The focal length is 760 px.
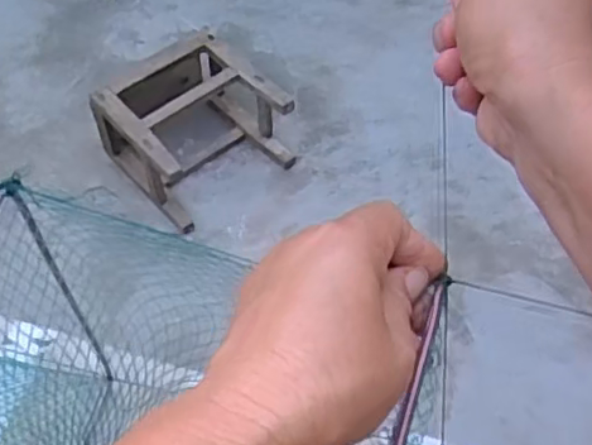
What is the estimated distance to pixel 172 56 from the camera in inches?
62.08

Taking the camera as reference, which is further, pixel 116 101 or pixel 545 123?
pixel 116 101

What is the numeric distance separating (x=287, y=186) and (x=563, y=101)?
52.66 inches

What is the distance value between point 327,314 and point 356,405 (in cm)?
3.0

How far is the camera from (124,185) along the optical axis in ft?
5.353

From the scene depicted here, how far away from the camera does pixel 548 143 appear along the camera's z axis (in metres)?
0.265

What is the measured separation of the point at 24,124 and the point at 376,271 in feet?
5.111

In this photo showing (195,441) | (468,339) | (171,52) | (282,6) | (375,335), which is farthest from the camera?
(282,6)

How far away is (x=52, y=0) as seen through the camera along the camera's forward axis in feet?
6.324

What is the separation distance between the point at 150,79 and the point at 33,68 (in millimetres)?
355

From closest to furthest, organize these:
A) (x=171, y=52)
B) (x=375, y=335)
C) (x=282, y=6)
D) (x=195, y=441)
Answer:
1. (x=195, y=441)
2. (x=375, y=335)
3. (x=171, y=52)
4. (x=282, y=6)

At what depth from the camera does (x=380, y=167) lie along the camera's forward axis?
5.300 feet

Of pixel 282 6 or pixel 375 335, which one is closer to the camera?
pixel 375 335

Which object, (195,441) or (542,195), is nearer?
(195,441)

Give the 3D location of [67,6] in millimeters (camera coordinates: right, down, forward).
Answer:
(-576, -543, 1912)

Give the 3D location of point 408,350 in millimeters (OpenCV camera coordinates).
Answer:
(38, 43, 257)

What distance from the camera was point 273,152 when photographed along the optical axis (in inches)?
63.83

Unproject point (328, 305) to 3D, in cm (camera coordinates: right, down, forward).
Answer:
(1.1, 2.7, 24.4)

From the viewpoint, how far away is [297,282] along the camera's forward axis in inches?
9.94

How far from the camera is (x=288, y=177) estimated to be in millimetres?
1599

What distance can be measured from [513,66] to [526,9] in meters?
0.023

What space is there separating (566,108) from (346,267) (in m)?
0.094

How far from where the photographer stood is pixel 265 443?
0.218 metres
